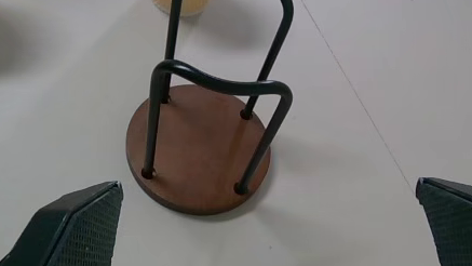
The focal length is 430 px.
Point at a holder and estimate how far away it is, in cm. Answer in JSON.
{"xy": [202, 148], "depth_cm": 30.9}
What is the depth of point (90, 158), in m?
0.293
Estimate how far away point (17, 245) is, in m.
0.070
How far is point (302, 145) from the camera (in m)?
0.342
